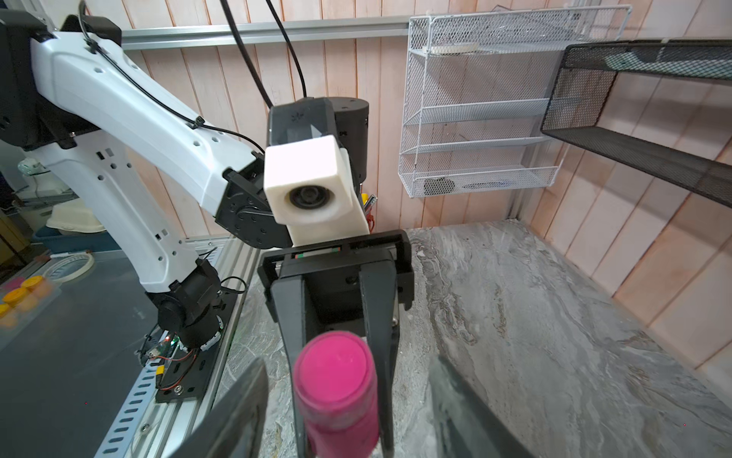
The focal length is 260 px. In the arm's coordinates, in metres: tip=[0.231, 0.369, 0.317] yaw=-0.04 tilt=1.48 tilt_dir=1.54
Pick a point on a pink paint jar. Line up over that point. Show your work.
Pink paint jar: pixel (334, 373)
Spot straight below the gripper: (353, 371)
Offset right in the image ≈ -0.007 m
Offset up in the image ≈ -0.003 m
Image right, in the arm's axes = (cos(yaw), sin(yaw)) = (cos(-0.04), sin(-0.04)) = (0.999, -0.040)
Image up, in the arm's axes = (-sin(yaw), cos(yaw)) = (0.040, 0.999)
Move = offset right × image right + offset up × image up = -0.007 × (0.999, -0.040) + (-0.003) × (0.040, 0.999) = (-0.007, -0.003) m
New position = tip + move = (0.231, 0.369) + (-0.007, -0.003) = (0.224, 0.366) m
Distance to move = √((-0.007)² + (-0.003)²) = 0.008 m
Lined up to begin with (within 0.02 m)? 0.008 < 0.02, so yes
